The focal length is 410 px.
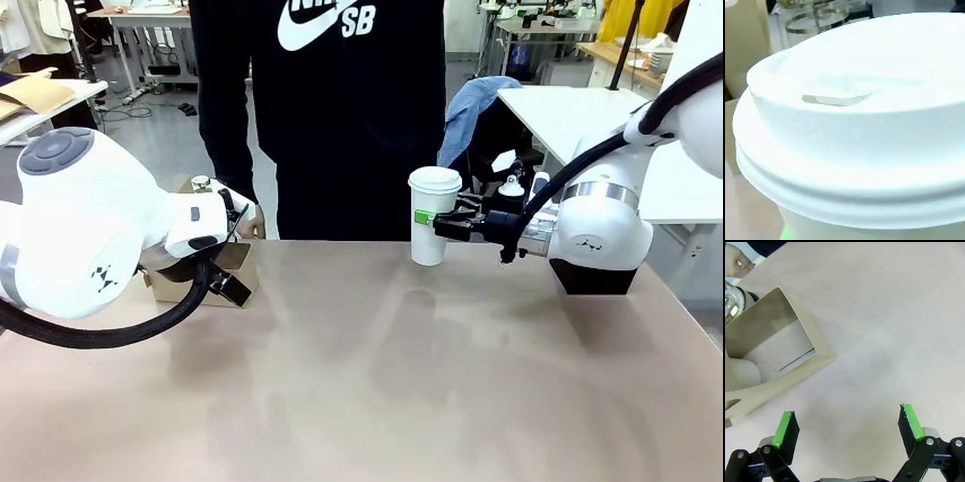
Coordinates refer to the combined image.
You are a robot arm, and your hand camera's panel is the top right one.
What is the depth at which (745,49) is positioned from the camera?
516 millimetres

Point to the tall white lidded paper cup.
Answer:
(908, 158)

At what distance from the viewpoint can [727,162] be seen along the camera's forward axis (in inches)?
20.04

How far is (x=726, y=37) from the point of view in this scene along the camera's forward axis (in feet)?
1.64

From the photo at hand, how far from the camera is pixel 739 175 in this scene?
48.1 cm
